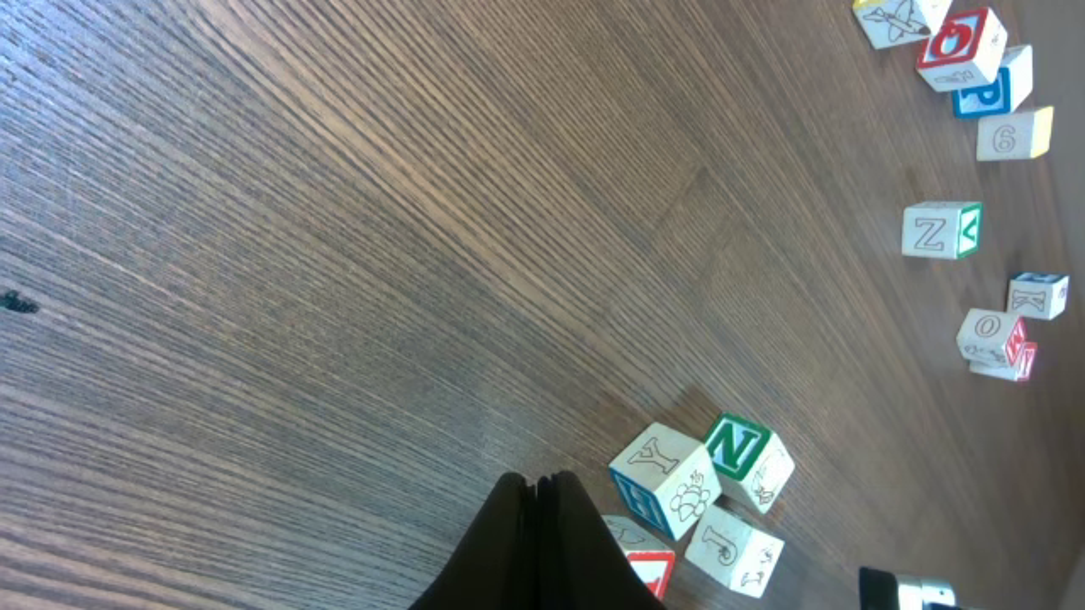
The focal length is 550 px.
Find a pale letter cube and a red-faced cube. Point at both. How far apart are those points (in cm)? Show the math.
Pale letter cube: pixel (751, 460), depth ~ 24.4 cm
Red-faced cube: pixel (962, 51), depth ~ 29.9 cm
Offset in the image plane ~ 25.0 cm
Depth offset = 29.9 - 24.4 = 5.5 cm
Distance = sqrt(offset in the image plane**2 + depth offset**2) = sqrt(25.0**2 + 5.5**2) = 25.6 cm
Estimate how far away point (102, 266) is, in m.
0.132
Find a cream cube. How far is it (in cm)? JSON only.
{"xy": [733, 549], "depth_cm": 25.6}
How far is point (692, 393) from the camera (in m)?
0.256
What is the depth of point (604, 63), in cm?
20.0
